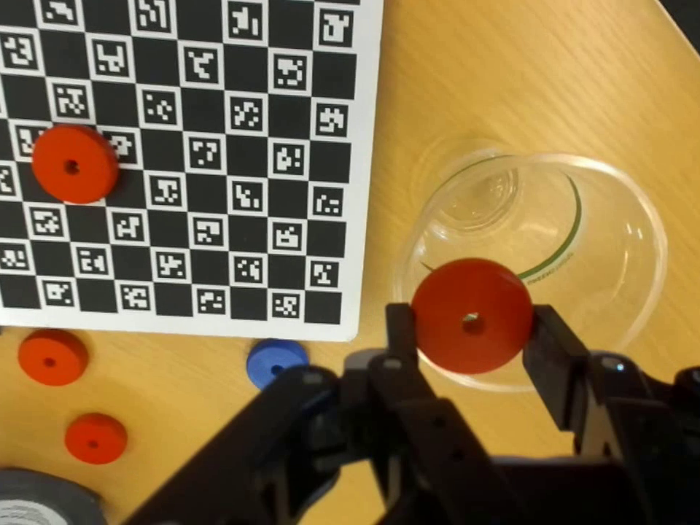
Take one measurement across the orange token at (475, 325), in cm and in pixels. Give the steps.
Real span ~ 3.6 cm
Endpoints: (464, 259), (483, 372)
Span in pixels = sqrt((483 - 464)**2 + (372 - 259)**2) = 115 px
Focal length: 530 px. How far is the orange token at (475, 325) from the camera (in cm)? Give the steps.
Depth = focal length * real span / span in pixels = 530 * 3.6 / 115 = 16.6 cm
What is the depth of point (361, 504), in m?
0.393
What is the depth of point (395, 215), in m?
0.290
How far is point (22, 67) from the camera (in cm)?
24.0
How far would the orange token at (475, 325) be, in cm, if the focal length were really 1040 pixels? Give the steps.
Depth = focal length * real span / span in pixels = 1040 * 3.6 / 115 = 32.6 cm
